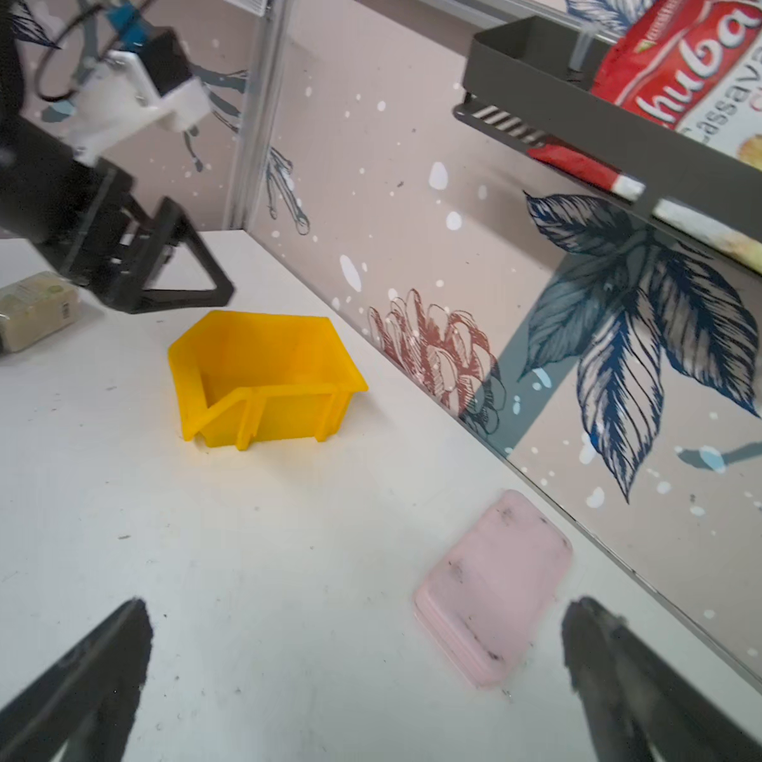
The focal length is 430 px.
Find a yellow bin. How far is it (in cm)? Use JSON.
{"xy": [272, 350], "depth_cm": 50.9}
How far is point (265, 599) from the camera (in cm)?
33.7
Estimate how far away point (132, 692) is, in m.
0.086
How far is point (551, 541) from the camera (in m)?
0.454
